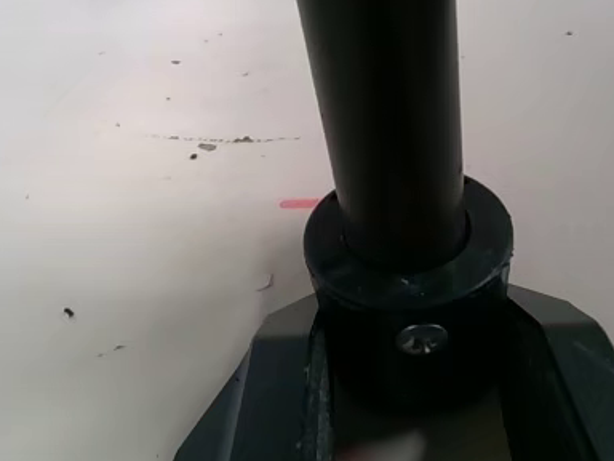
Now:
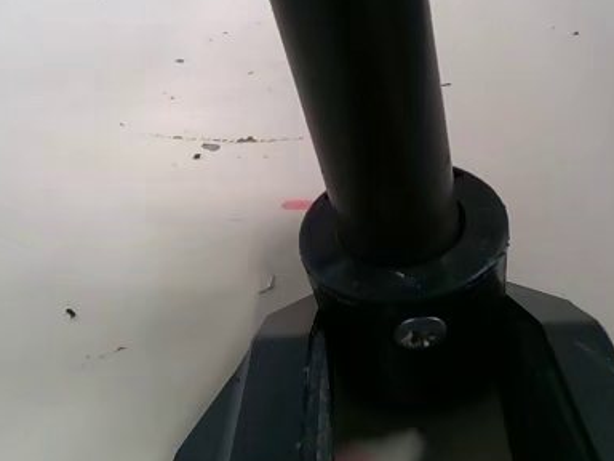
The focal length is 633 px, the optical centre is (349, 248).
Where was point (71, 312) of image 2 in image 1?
[69, 312]
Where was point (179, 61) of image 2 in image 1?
[175, 62]
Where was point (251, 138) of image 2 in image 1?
[248, 138]
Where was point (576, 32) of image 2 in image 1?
[571, 32]
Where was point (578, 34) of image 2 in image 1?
[573, 34]
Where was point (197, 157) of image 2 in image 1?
[194, 157]
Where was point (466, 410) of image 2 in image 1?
[467, 408]
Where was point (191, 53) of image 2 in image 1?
[186, 54]
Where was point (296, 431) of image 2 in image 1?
on the gripper
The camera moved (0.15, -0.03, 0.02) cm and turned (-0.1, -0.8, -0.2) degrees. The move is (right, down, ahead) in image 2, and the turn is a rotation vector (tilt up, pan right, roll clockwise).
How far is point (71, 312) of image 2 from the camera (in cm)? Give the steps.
Match in image 1: (69, 312)
Lens distortion: small
Without the rotation = (69, 312) rotated by (0.1, 0.8, 0.2) degrees = (79, 310)
Parallax in x = 79 - 71 = 8 px, too small to triangulate
Depth ≈ 11.3 cm
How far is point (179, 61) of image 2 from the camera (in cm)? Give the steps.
Match in image 1: (175, 62)
Lens distortion: small
Without the rotation = (175, 62) rotated by (0.1, 0.8, 0.2) degrees = (185, 61)
Parallax in x = 185 - 179 = 6 px, too small to triangulate
Depth ≈ 16.2 cm
